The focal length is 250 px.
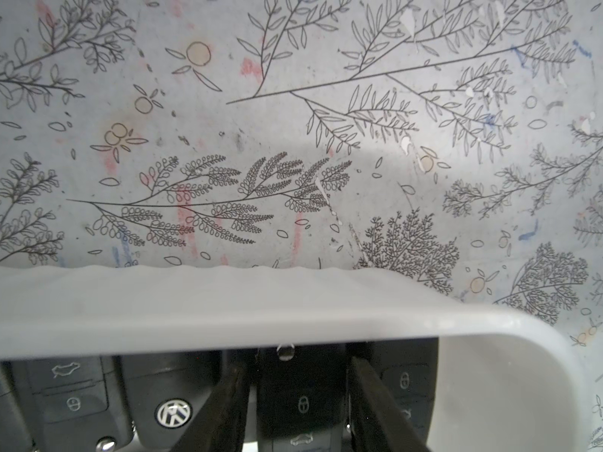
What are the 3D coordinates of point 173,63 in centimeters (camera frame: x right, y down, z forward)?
(-4.8, -5.7, 9.4)

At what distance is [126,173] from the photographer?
3.84 inches

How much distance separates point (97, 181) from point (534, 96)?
20.2 centimetres

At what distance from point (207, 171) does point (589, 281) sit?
231 millimetres

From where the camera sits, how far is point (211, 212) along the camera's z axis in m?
0.11

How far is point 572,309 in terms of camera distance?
0.533 ft

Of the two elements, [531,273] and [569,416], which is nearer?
[569,416]

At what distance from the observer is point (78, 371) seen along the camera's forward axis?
3.46 inches

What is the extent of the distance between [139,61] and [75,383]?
0.11 m

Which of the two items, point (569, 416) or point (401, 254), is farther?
point (401, 254)

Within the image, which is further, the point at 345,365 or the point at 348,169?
the point at 348,169

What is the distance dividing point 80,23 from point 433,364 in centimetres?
17.5

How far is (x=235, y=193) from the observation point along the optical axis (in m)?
0.11

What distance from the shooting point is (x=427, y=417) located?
104 mm

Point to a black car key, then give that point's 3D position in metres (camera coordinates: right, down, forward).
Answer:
(301,403), at (0.000, 0.058, 0.088)

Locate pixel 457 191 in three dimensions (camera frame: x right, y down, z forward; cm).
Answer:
(7.8, -1.6, 13.0)

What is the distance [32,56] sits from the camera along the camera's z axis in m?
0.09

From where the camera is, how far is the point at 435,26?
11.3cm
